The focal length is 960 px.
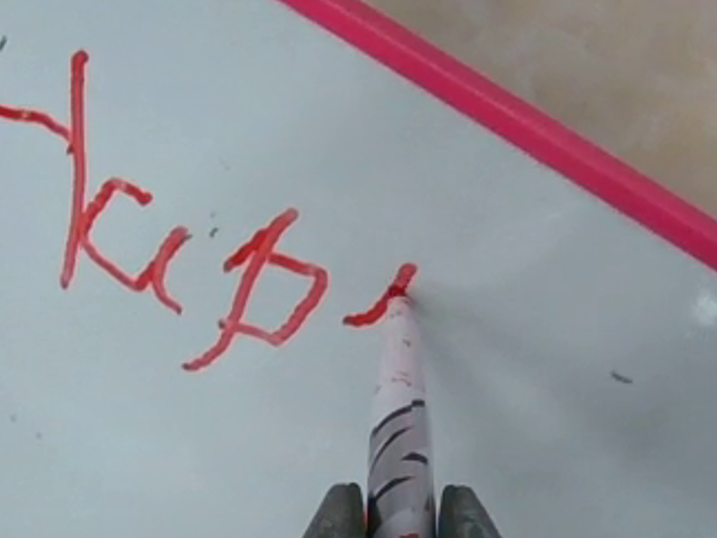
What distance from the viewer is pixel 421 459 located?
14.3cm

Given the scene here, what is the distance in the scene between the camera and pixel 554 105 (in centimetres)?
39.2

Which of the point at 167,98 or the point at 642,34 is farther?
the point at 642,34

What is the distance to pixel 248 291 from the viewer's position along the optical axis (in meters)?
0.210

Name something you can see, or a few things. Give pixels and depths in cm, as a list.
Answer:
- marker (397, 388): 15.8 cm
- whiteboard (651, 499): 18.6 cm

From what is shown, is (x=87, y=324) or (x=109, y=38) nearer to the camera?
(x=109, y=38)

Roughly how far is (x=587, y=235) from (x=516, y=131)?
0.072ft

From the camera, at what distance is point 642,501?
188mm

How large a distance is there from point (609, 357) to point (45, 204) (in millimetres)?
131

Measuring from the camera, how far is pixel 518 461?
197 mm

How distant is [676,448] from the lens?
17.8cm

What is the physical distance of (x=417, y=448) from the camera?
145mm

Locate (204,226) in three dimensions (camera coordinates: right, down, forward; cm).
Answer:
(-3.2, -0.8, 20.7)

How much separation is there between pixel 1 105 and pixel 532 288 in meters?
0.121

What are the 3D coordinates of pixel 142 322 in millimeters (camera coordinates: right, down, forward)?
(-50, 13, 229)

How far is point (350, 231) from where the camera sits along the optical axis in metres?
0.189

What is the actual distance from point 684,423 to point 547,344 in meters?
0.030

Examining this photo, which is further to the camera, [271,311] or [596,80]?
[596,80]
